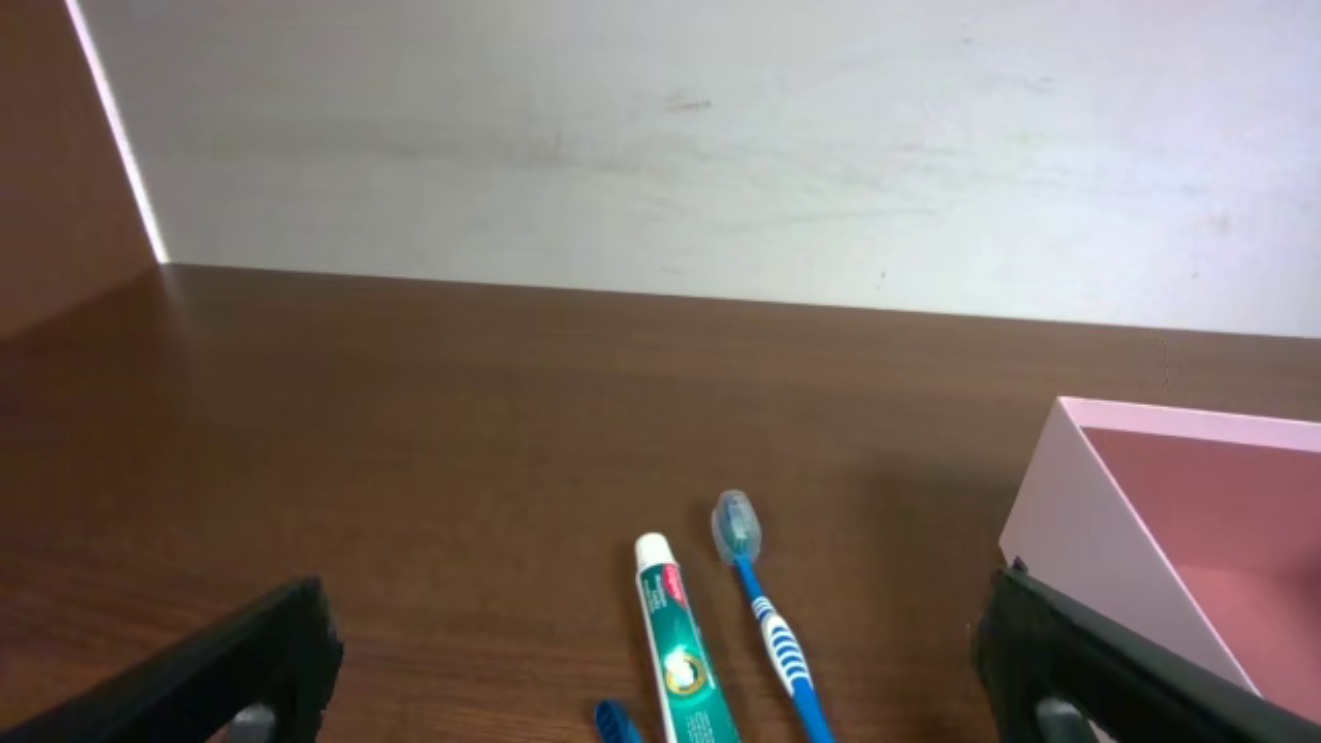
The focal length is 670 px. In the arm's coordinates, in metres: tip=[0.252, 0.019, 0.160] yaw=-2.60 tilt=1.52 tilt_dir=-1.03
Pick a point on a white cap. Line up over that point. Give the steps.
White cap: at (653, 554)
Going straight down, the gripper lands: below the image
Gap right in the image ≈ 0.002 m
Gap up in the image ≈ 0.163 m
Image right, in the arm's axes = (cos(yaw), sin(yaw)) = (cos(-2.60), sin(-2.60)) = (-0.857, -0.516)
Image up, in the arm's axes = (-sin(yaw), cos(yaw)) = (0.516, -0.857)
Move = gap right × image right + gap up × image up = 0.002 × (-0.857, -0.516) + 0.163 × (0.516, -0.857) = (0.082, -0.141) m
Target = tip + move = (0.252, 0.019) + (0.082, -0.141) = (0.334, -0.122) m
Distance to move = √(0.082² + (-0.141)²) = 0.163 m
Already lined up (within 0.02 m)? 0.163 ≥ 0.02, so no
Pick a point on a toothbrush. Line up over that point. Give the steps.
Toothbrush: at (735, 529)
Going straight down, the gripper lands: below the image
Gap right in the image ≈ 0.043 m
Gap up in the image ≈ 0.183 m
Image right, in the arm's axes = (cos(yaw), sin(yaw)) = (cos(-2.60), sin(-2.60)) = (-0.857, -0.516)
Image up, in the arm's axes = (-sin(yaw), cos(yaw)) = (0.516, -0.857)
Move = gap right × image right + gap up × image up = 0.043 × (-0.857, -0.516) + 0.183 × (0.516, -0.857) = (0.058, -0.179) m
Target = tip + move = (0.252, 0.019) + (0.058, -0.179) = (0.310, -0.160) m
Distance to move = √(0.058² + (-0.179)²) = 0.188 m
Already lined up (within 0.02 m)? 0.188 ≥ 0.02, so no
